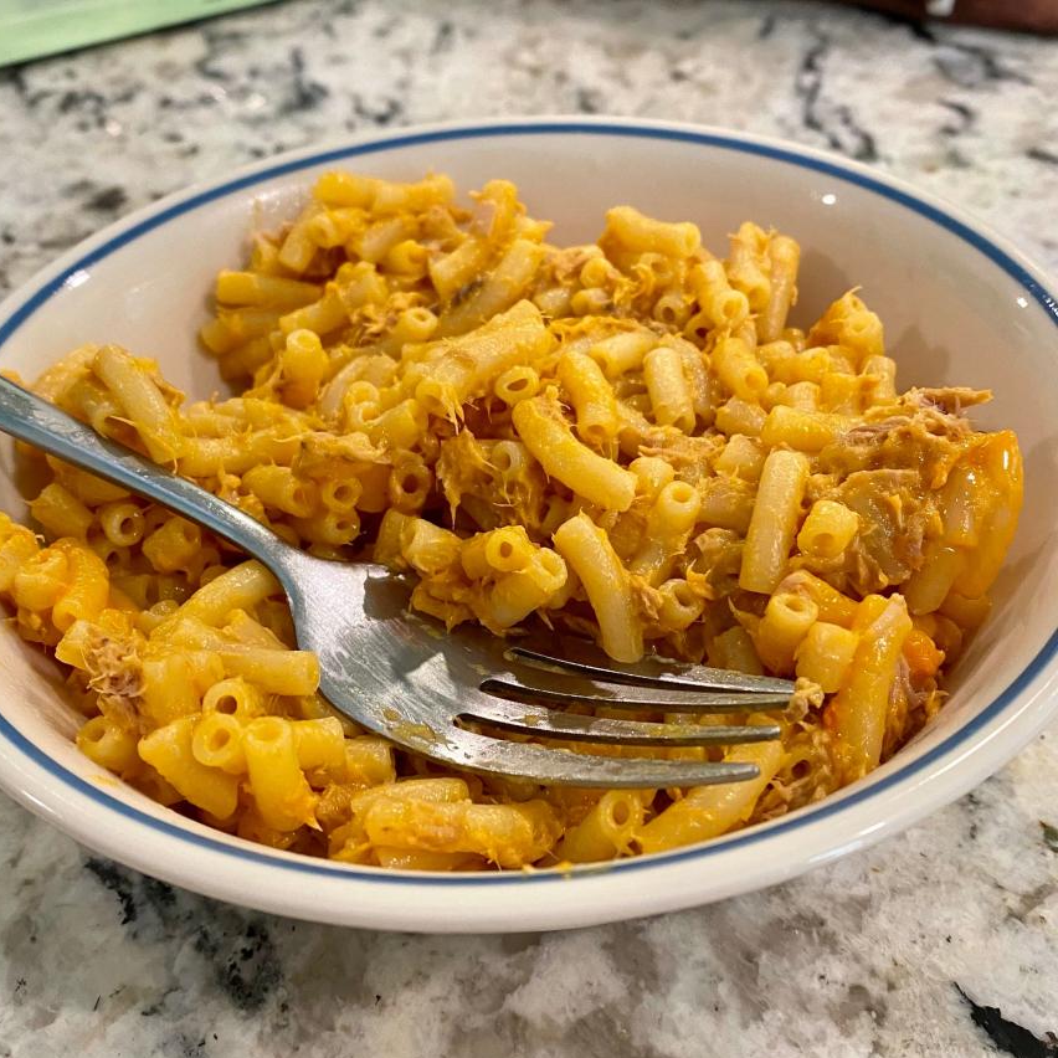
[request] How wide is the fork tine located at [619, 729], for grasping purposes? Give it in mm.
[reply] About 3 millimetres
